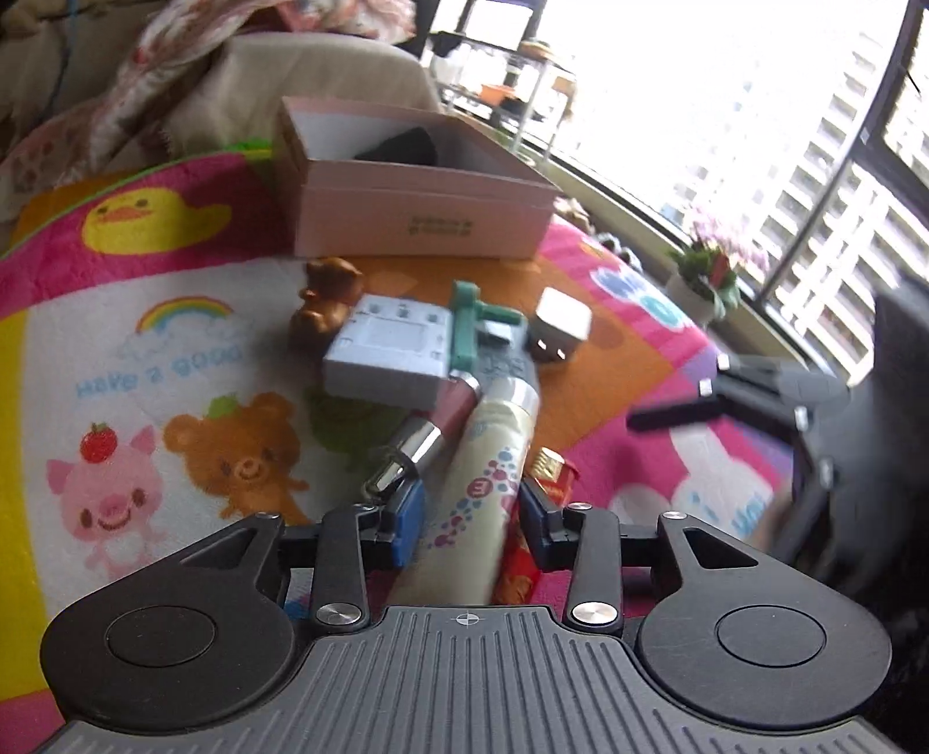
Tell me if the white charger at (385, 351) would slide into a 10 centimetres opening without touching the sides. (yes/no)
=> Yes.
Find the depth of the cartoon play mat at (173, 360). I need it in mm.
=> About 169 millimetres.
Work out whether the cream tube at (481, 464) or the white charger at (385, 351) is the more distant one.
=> The white charger.
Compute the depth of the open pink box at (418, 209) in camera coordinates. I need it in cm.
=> About 26.9 centimetres.
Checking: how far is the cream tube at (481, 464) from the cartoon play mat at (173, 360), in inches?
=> About 5.8 inches.
